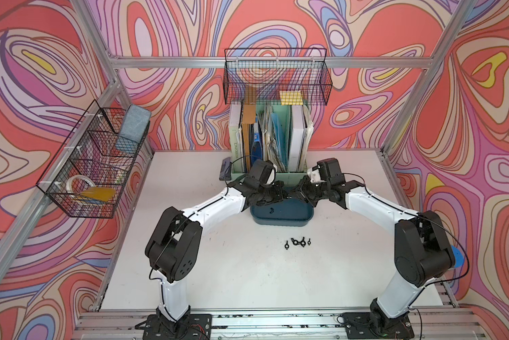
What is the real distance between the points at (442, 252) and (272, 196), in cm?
44.9
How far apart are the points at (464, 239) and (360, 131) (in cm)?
60.0
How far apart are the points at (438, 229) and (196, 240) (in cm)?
46.9
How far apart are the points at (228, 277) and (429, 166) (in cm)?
86.2
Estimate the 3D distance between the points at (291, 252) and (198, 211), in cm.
49.0
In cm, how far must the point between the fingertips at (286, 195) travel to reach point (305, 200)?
7.8
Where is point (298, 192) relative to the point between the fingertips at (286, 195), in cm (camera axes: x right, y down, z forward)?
2.6, -2.0, -8.5
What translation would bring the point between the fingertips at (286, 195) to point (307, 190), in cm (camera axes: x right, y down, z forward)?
5.8, -2.6, -8.0
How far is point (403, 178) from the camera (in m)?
1.13
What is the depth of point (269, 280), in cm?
84.5
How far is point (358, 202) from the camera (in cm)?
62.7
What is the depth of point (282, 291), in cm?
82.3
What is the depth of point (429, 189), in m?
0.96
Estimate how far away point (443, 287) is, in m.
0.85
